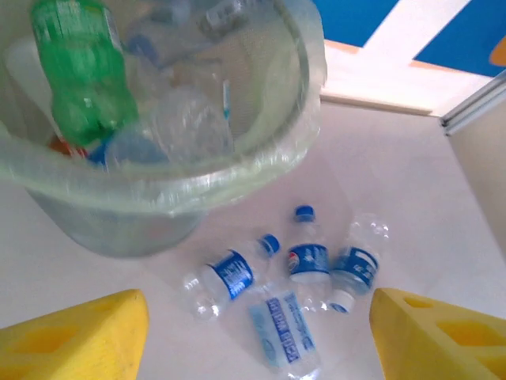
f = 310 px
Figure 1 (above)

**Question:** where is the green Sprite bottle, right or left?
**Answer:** left

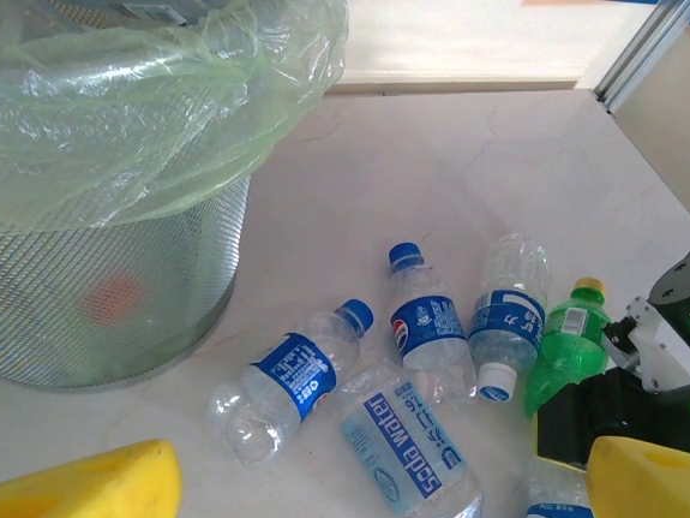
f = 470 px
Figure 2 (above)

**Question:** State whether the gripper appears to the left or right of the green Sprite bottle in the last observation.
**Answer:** left

